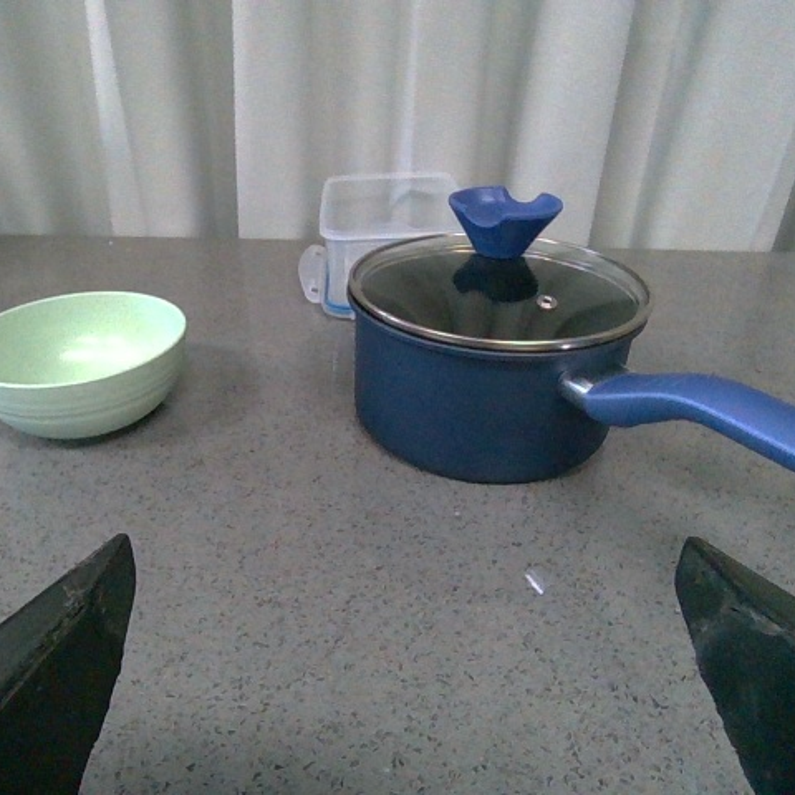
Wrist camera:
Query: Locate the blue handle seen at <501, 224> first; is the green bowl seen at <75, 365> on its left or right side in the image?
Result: left
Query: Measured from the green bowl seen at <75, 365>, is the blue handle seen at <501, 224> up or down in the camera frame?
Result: up
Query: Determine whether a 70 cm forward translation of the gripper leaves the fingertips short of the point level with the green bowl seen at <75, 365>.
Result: no
